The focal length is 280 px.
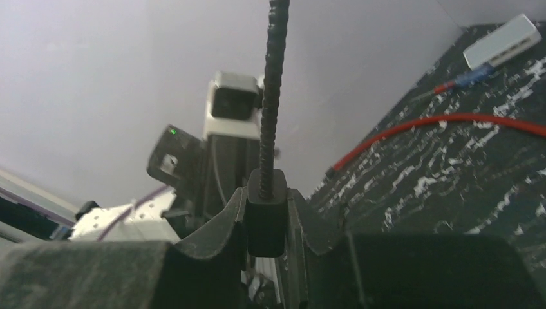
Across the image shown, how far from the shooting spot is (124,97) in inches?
27.15

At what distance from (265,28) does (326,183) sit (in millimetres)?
416

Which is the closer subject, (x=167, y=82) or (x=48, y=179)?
(x=167, y=82)

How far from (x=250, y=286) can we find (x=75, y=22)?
749 mm

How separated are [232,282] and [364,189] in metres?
0.575

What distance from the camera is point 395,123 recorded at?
654 mm

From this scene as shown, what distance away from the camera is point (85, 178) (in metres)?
0.765

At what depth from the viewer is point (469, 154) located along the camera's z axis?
0.451 meters

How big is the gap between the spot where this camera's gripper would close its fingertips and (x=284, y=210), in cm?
2.6

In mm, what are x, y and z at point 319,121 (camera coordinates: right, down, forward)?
(126, -98, 763)

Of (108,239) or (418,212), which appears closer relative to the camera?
(108,239)

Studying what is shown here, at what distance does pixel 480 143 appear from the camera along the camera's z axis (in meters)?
0.446

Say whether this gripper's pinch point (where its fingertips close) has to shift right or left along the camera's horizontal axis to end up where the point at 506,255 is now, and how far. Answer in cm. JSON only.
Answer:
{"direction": "right", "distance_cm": 2.9}

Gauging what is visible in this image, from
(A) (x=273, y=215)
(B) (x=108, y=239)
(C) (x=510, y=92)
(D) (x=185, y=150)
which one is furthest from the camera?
(C) (x=510, y=92)

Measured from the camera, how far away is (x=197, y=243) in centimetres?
7.6

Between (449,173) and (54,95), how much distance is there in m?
0.871

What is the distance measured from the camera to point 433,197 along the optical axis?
460 millimetres

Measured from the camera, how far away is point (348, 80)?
0.725 metres

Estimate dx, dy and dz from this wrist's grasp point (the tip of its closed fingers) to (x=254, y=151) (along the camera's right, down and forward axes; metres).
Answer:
(-0.016, -0.024, 0.114)

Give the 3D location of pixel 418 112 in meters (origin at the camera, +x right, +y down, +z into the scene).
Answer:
(0.319, -0.099, 0.610)

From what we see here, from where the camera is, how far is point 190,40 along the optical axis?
65.3 cm

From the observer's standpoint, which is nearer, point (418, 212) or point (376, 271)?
point (376, 271)

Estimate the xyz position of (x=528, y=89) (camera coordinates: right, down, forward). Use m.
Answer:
(0.400, -0.107, 0.434)

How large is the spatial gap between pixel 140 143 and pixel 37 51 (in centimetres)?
29.9

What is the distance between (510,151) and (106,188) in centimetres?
90.6

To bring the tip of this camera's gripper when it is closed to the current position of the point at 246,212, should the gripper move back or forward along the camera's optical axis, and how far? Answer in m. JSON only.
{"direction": "back", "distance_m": 0.025}

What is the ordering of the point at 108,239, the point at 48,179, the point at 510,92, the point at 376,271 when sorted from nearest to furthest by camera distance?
the point at 376,271 → the point at 108,239 → the point at 510,92 → the point at 48,179
